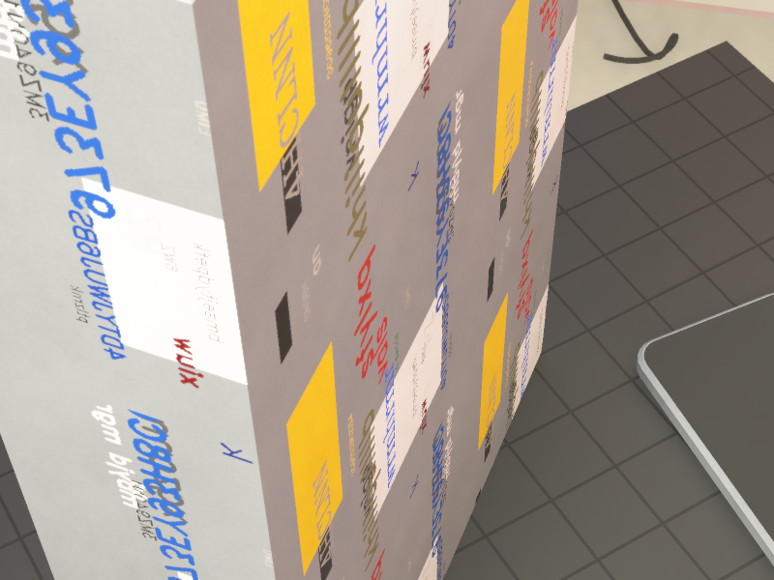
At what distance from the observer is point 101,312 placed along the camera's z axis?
260 mm

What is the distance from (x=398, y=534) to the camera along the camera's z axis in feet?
1.357

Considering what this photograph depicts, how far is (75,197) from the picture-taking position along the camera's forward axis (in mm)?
238

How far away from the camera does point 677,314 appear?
575 mm

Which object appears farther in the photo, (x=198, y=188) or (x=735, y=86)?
(x=735, y=86)

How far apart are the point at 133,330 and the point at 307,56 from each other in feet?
0.186

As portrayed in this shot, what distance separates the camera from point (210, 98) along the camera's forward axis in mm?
209

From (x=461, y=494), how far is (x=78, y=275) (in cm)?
25.7

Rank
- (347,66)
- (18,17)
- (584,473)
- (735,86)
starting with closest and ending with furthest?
(18,17) < (347,66) < (584,473) < (735,86)

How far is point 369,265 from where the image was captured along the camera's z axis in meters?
0.309

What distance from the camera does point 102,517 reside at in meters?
0.321

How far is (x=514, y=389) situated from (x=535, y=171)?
10.5cm

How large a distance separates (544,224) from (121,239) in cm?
26.6

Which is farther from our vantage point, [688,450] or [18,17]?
[688,450]

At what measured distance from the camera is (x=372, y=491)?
371 mm

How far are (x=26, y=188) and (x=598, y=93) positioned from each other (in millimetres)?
1487

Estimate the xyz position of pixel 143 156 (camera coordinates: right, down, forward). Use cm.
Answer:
(-3.6, -2.0, 22.3)

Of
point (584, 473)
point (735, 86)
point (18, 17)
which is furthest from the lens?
point (735, 86)

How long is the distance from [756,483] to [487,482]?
3.58 inches

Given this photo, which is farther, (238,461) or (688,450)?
(688,450)

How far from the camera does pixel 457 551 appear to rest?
51.2 centimetres

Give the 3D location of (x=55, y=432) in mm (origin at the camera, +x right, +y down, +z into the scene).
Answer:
(-65, 28, 300)

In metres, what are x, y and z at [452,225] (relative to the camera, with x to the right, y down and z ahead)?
(0.016, -0.016, 0.369)
